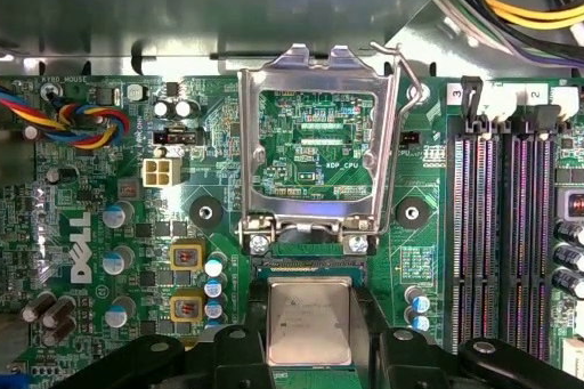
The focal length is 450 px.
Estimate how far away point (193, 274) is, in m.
0.17
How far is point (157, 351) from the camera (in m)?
0.10
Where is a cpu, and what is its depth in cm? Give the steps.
Pixel: (308, 321)
Edge pixels: (309, 277), (309, 365)
Span in pixels = 365 - 277 = 88 px
True span ≈ 3.1 cm
Distance from the camera = focal length * true span / span in pixels = 450 * 3.1 / 88 = 15.9 cm
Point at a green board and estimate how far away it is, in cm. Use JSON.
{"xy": [431, 253], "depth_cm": 16.7}
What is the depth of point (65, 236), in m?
0.17
